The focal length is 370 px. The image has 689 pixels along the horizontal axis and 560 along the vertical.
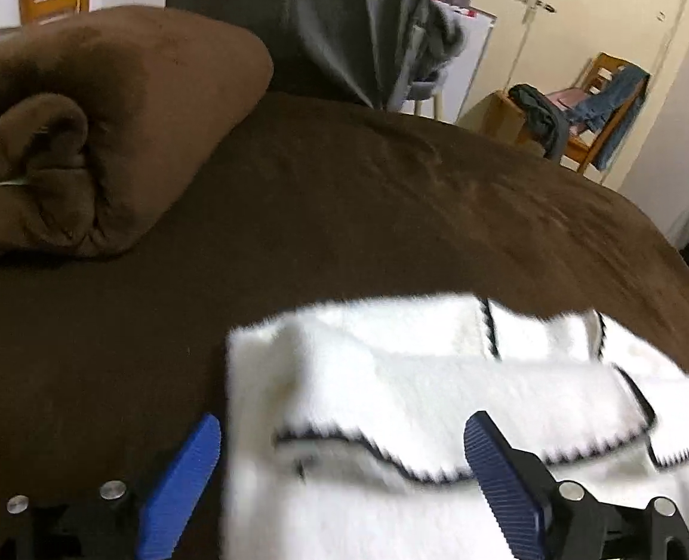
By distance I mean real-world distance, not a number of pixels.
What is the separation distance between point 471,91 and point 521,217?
131.3 cm

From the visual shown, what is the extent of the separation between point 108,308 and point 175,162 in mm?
120

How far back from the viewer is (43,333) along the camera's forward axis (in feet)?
0.677

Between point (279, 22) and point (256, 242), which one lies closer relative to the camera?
point (256, 242)

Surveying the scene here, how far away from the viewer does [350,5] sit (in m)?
0.438

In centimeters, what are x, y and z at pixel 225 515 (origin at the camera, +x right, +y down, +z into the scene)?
(-6.2, 12.0, 15.4)

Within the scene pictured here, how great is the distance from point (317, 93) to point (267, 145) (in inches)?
8.28

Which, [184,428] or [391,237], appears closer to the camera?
[184,428]

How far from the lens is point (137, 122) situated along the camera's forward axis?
20.1 cm

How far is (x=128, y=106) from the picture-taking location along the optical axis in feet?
0.631

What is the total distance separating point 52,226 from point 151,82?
0.418 feet

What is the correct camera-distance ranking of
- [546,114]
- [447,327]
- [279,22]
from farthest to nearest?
[546,114] > [279,22] > [447,327]

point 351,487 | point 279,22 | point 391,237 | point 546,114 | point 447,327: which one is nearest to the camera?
point 351,487

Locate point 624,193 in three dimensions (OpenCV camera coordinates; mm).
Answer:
(1579, -543, 1591)

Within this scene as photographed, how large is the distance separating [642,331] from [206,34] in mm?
586

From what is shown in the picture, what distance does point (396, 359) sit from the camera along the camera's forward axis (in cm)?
22.5

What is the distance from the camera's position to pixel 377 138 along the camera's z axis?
0.490 meters

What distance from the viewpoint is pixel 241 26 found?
1.492ft

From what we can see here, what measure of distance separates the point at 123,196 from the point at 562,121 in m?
1.413

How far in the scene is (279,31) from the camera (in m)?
0.464

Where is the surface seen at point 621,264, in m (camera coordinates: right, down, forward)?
(0.409, -0.036, 0.431)

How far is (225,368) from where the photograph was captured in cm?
22.2

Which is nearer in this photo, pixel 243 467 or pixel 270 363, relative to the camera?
pixel 243 467
